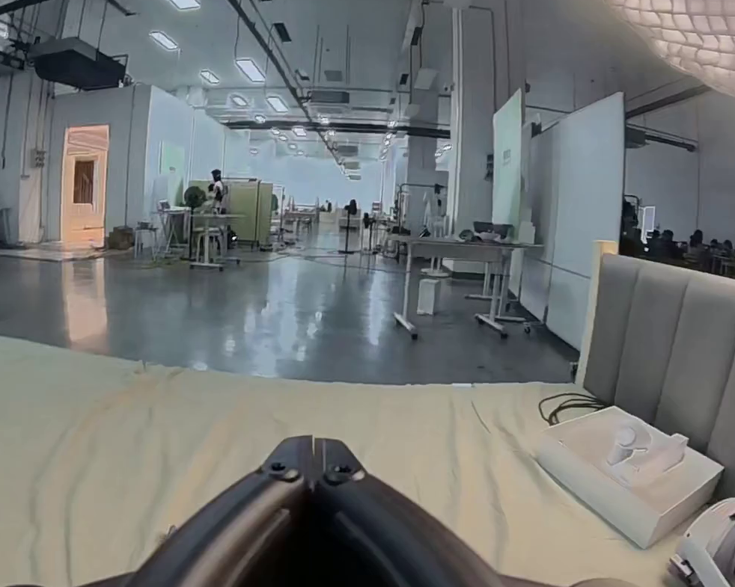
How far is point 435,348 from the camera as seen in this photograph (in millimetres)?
2975

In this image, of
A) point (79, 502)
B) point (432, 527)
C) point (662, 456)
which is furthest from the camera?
point (662, 456)

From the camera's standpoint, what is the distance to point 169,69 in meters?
6.758

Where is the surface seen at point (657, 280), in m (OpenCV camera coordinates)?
(0.614, -0.018, 0.777)

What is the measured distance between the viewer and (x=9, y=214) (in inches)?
220.87

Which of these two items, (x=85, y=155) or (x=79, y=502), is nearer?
(x=79, y=502)

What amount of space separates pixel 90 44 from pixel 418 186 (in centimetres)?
639.7

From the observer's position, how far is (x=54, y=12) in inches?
191.29

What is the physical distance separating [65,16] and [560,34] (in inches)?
332.15

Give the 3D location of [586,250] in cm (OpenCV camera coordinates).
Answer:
(161.0, -29.1, 288.1)

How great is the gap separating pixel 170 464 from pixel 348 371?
1.900 meters

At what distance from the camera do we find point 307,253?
6905mm

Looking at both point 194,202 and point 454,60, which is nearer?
point 454,60

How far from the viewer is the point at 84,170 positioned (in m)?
6.437

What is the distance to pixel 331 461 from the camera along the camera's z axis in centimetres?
9.2

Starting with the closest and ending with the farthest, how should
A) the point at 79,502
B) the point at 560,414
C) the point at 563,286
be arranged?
the point at 79,502
the point at 560,414
the point at 563,286

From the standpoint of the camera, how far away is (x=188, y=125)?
714.2 centimetres

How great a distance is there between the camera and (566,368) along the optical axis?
2693 mm

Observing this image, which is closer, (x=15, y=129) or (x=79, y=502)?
(x=79, y=502)

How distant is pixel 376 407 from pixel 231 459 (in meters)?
0.360

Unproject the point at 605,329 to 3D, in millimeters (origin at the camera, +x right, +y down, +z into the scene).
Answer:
(595, 95, 966)

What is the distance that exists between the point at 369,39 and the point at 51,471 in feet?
27.046

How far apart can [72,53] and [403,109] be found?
588.2cm
